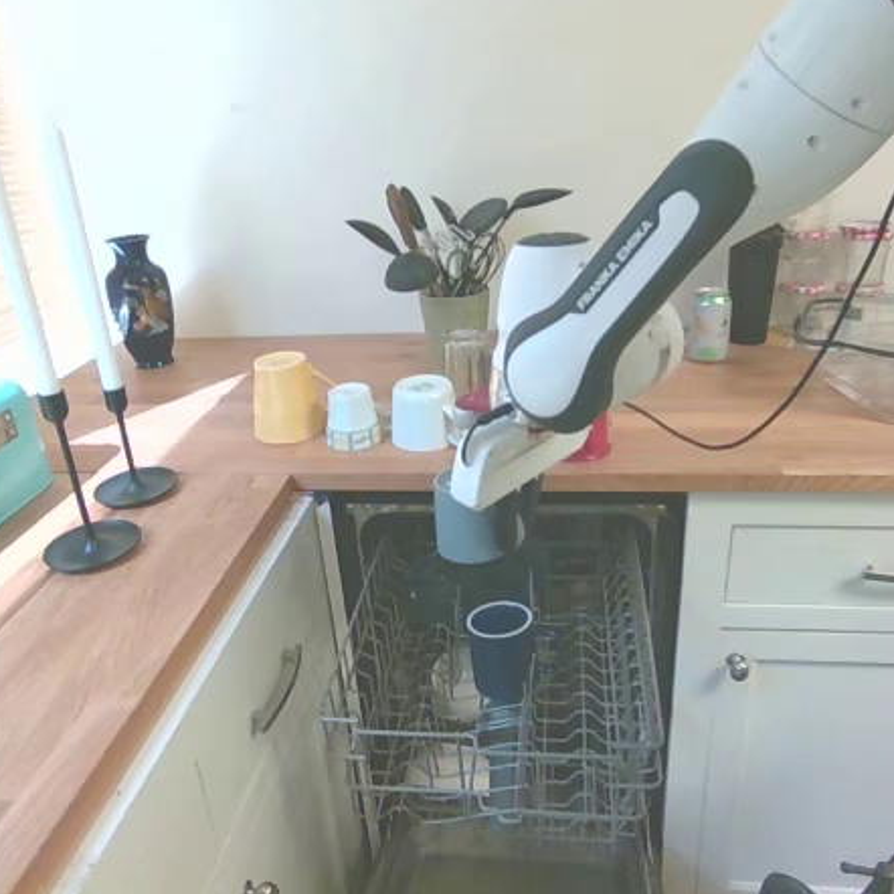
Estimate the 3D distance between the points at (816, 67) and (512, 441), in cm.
40.4
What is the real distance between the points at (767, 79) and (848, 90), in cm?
5.0
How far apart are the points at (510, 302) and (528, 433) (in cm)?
13.7
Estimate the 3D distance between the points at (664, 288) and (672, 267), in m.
0.02
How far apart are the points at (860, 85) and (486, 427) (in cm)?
40.4
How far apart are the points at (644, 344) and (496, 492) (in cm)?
21.8
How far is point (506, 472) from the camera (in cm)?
79.7
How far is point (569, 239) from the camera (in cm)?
72.3
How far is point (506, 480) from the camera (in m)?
0.80
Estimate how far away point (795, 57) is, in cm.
50.2
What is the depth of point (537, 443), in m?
0.83
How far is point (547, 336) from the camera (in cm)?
62.7
